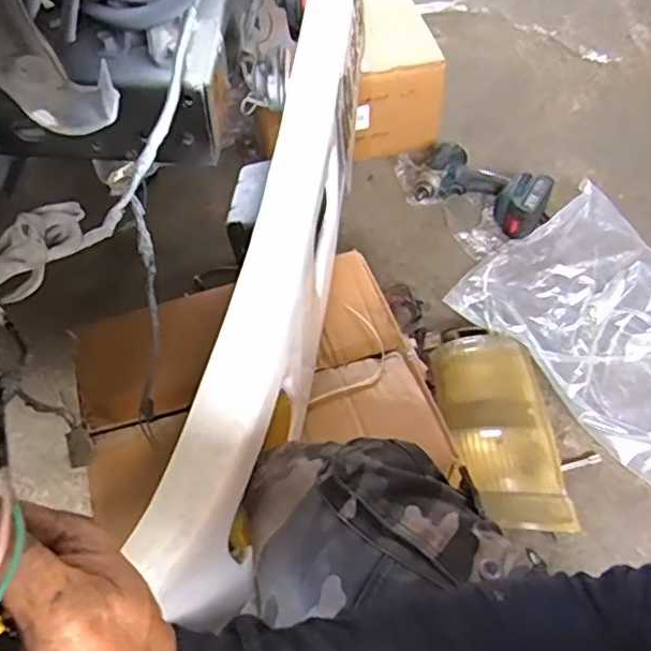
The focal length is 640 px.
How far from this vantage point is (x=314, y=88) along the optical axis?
788mm

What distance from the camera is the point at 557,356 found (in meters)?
1.026

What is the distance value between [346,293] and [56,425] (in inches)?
20.06

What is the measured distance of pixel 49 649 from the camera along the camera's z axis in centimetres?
22.0

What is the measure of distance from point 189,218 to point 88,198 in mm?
202

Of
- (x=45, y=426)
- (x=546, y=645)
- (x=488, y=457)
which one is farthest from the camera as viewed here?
(x=45, y=426)

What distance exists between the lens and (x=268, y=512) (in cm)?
50.8

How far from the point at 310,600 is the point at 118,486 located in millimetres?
340

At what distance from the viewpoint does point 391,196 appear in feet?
4.074

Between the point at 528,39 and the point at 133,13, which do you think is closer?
the point at 133,13

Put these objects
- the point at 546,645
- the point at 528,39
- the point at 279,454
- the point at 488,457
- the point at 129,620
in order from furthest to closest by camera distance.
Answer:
the point at 528,39
the point at 488,457
the point at 279,454
the point at 546,645
the point at 129,620

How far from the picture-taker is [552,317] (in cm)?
106.8

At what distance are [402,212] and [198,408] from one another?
77.1 centimetres

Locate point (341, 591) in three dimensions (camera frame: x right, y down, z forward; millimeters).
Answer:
(12, 191, 453)

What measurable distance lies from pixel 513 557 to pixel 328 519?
0.462 ft

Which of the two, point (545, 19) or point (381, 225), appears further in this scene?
point (545, 19)

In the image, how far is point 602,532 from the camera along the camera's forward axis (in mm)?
876

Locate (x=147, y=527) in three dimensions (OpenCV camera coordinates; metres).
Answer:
(-0.135, 0.152, 0.474)

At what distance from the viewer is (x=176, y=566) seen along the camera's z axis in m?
0.463

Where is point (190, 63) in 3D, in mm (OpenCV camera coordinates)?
(-134, -260, 637)

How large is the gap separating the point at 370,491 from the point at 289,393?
18.5cm

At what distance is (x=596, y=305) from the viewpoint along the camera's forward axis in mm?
1076

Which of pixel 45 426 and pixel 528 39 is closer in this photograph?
pixel 45 426
